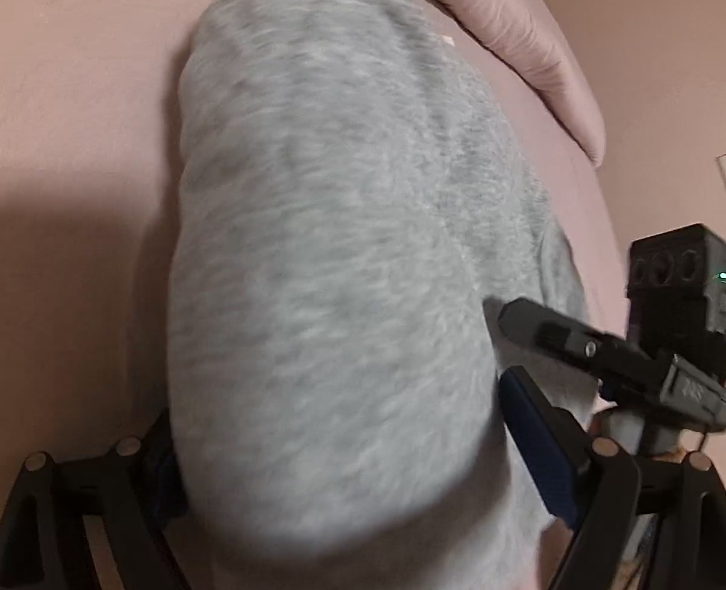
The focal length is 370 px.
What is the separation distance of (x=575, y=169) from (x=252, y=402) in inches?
25.23

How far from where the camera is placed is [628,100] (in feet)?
2.807

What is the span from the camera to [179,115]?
0.324ft

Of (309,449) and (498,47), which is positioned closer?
(309,449)

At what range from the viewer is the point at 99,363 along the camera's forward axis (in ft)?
0.249

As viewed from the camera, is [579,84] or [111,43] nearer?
[111,43]

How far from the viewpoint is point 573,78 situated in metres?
0.428

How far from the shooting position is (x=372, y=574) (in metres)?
0.066

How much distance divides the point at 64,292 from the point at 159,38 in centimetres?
9.6

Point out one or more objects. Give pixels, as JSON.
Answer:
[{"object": "grey knit garment", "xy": [335, 252]}]

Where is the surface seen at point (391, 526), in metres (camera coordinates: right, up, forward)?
(0.006, -0.050, 0.070)

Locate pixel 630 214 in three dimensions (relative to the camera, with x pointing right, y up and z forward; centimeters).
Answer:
(83.6, 24.0, 93.2)

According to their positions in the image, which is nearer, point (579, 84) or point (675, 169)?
point (579, 84)

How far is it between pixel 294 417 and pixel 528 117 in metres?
0.452

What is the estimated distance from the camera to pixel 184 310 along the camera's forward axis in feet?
0.233

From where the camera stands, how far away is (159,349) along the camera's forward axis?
3.50 inches

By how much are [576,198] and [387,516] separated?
1.816ft

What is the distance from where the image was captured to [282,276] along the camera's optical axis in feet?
0.222
